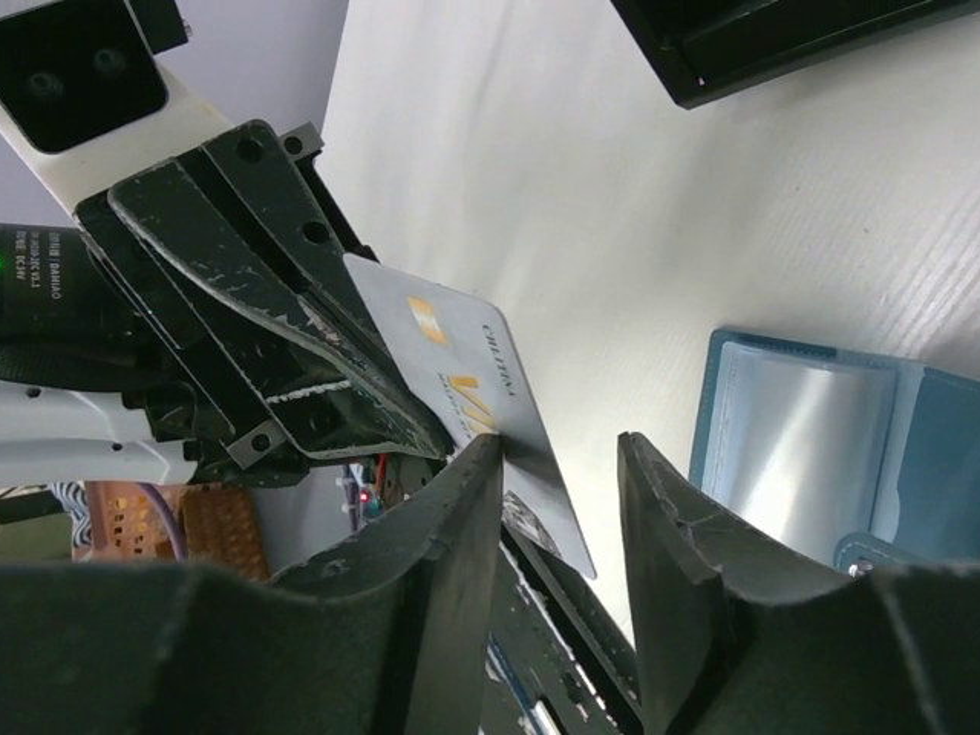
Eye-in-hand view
If sunlight bounced off a mirror at the wallet at (862,450) and landed on the pale credit card at (444,329), which way in the frame would the reflected light travel, right or left?
Answer:
Left.
Turn the image a quarter turn counterclockwise. Which of the pale credit card at (444,329) or the wallet at (862,450) would then be further left?
Answer:
The pale credit card.
If you rotated the image a full 360 degrees, which side of the wallet at (862,450) would the pale credit card at (444,329) be on, right or left?
Answer:
Left.
With +z pointing forward from the camera, does the pale credit card at (444,329) have the greater z coordinate compared with the wallet at (862,450)?
Answer:
No.
